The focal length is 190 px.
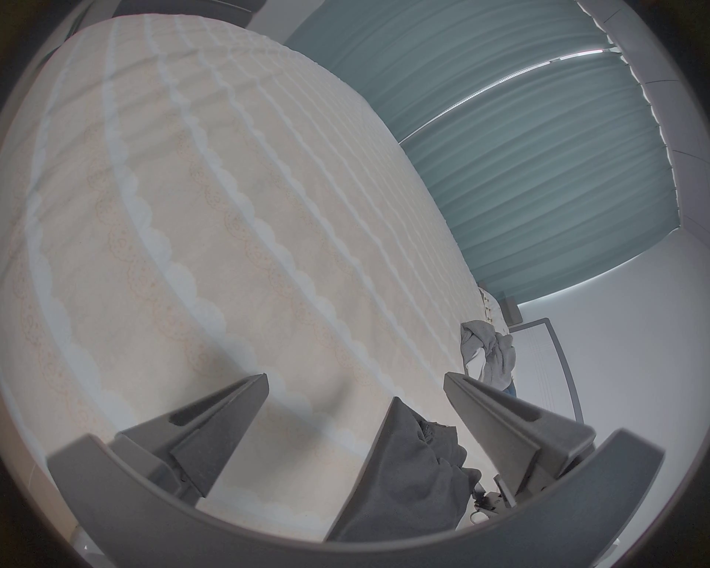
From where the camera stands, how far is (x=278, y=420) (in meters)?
0.11

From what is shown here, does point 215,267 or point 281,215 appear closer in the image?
point 215,267

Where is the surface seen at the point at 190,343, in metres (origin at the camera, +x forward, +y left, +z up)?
(0.087, 0.094, -0.034)

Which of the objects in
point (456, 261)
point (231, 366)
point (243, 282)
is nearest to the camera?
point (231, 366)

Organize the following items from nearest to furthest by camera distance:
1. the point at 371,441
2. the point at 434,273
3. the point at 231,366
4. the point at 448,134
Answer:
1. the point at 231,366
2. the point at 371,441
3. the point at 434,273
4. the point at 448,134

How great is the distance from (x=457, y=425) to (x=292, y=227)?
1.483 ft

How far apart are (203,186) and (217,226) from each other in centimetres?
4.0

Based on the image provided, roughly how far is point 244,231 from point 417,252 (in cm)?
37.3

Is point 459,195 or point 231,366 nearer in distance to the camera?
point 231,366

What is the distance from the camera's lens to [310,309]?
0.16 metres

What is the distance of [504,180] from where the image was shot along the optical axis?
1.05 m

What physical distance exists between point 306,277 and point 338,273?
0.04 metres

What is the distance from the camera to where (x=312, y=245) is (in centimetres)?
18.6

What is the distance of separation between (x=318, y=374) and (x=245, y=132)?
0.846 feet

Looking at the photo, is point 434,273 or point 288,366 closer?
point 288,366

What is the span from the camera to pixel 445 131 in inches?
41.77

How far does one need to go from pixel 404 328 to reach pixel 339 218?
0.17m

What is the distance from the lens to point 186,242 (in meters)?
0.10

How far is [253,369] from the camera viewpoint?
0.11m

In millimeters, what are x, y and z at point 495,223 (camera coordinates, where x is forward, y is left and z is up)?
(1238, -1087, 471)

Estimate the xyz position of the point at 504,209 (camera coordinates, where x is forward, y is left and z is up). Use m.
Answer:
(1.154, -1.125, 0.560)

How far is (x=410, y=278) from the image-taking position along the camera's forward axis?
336 mm

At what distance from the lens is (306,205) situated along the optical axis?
0.647 feet
